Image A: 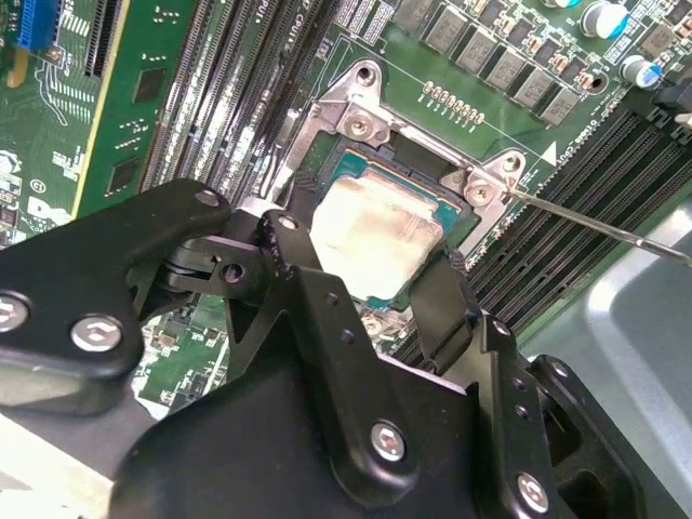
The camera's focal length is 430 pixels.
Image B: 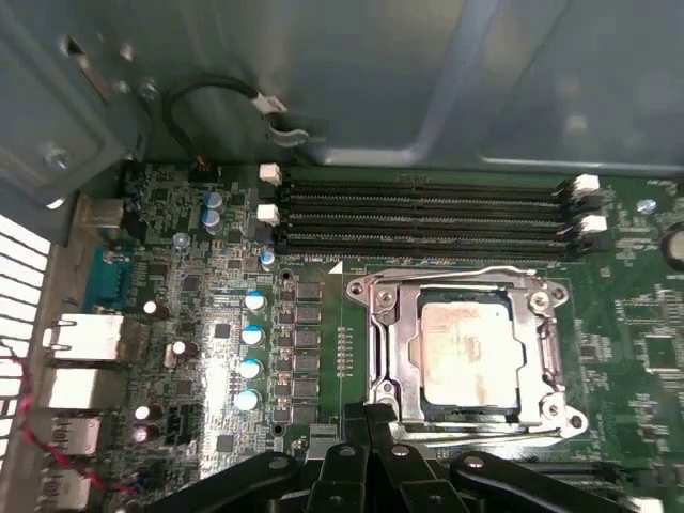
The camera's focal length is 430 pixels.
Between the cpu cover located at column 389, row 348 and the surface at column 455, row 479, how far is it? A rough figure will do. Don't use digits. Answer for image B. Eight centimetres
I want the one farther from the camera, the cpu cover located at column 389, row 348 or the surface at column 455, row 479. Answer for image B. The cpu cover located at column 389, row 348
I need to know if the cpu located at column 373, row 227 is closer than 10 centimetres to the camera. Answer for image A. No
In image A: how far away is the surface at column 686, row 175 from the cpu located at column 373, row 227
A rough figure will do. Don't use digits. Eleven centimetres
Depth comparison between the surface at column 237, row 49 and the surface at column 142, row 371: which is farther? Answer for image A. The surface at column 142, row 371
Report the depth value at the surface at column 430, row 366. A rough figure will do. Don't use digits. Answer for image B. Eighteen centimetres
